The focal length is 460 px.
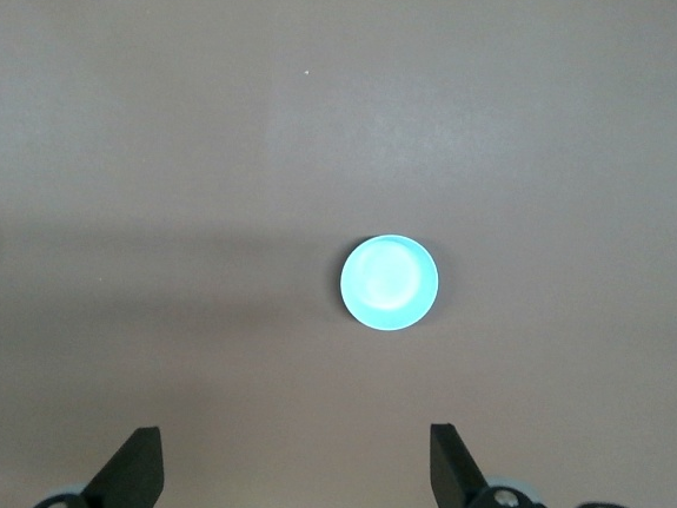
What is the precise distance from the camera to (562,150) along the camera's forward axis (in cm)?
57.2

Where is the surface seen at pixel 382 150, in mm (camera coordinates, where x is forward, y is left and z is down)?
(569, -54, -128)

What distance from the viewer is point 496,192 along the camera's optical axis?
58.0 centimetres

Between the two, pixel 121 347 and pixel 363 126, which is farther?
pixel 121 347

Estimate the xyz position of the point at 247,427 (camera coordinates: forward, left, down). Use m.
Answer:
(0.627, 0.127, 0.242)

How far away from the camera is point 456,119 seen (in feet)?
1.852

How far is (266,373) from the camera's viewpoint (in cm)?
61.4

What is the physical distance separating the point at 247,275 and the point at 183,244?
92mm

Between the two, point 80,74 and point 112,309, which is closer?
point 80,74

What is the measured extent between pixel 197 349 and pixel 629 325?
1.902 feet

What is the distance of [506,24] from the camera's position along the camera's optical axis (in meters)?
0.547

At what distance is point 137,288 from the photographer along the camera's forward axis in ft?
1.945

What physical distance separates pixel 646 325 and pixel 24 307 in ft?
2.737

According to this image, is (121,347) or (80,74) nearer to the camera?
(80,74)

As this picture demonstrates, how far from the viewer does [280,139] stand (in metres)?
0.565

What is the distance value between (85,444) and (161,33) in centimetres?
56.3

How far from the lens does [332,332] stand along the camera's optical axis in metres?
0.607

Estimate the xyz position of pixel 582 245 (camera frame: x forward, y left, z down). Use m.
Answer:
(0.592, -0.313, -0.010)

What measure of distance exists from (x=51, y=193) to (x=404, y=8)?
0.493 m

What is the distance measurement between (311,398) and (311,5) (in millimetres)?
499

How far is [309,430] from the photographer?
0.628 metres
